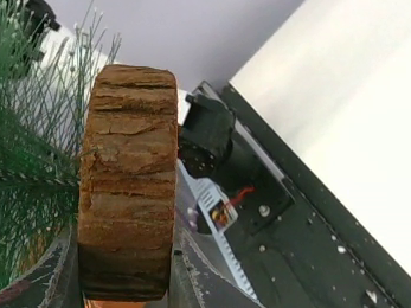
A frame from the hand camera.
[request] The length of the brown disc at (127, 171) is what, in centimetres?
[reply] It's 6.8 cm long.
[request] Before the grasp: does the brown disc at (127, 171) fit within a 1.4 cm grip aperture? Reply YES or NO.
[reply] NO
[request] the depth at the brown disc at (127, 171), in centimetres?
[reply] About 12.3 cm.
